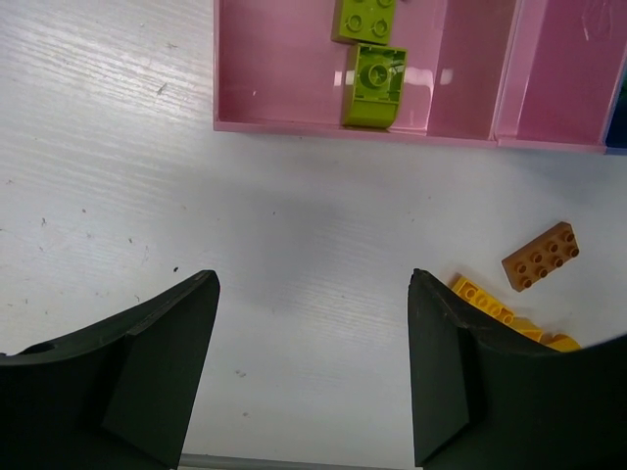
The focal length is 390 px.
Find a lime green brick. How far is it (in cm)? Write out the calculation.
Position in the image: (362, 20)
Endpoints: (334, 18), (393, 22)
Size in pixels = sqrt((393 - 334)^2 + (22 - 18)^2) = 59 px
Real size ≈ 3.5 cm
Depth = focal length * real size / size in pixels = 390 * 3.5 / 59 = 23.1 cm
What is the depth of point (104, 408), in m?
0.079
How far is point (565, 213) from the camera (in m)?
0.324
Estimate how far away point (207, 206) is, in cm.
25.7
